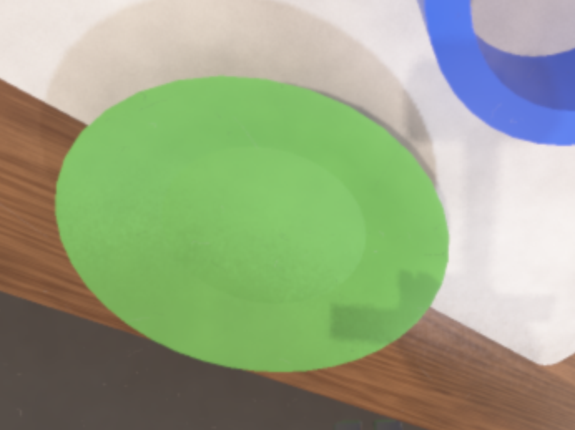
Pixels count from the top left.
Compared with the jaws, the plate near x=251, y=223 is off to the left.
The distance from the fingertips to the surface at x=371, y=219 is 129 millimeters.
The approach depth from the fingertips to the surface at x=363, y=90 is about 128 millimeters.
